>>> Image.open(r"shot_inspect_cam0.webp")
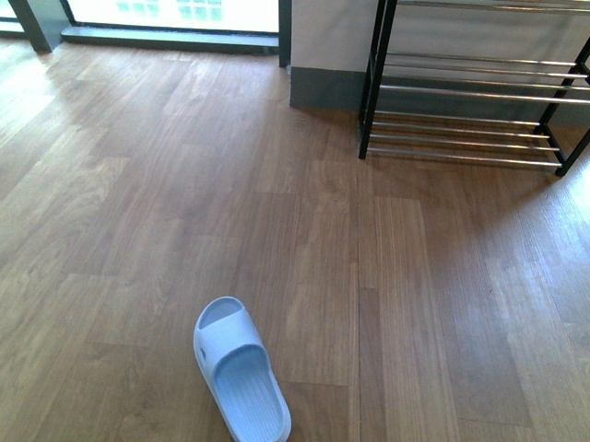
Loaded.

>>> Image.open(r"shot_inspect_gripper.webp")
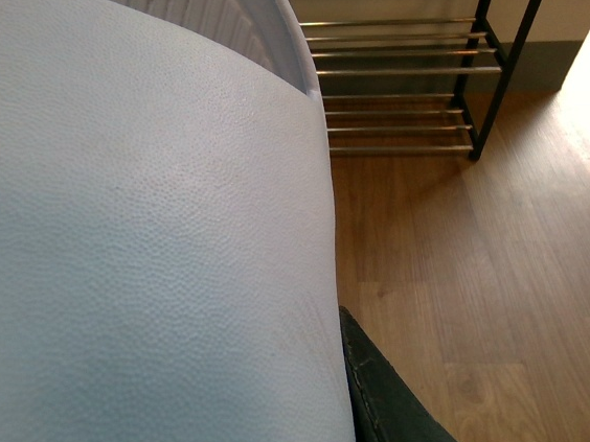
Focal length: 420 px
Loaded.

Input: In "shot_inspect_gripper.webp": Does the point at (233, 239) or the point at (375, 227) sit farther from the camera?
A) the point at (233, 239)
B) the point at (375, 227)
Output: B
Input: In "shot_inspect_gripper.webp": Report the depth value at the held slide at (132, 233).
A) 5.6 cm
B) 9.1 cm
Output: A
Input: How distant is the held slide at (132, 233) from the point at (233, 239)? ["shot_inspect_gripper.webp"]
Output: 1.4 cm.
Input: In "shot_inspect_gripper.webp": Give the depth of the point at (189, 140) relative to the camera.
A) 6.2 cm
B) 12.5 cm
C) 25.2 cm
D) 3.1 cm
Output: A
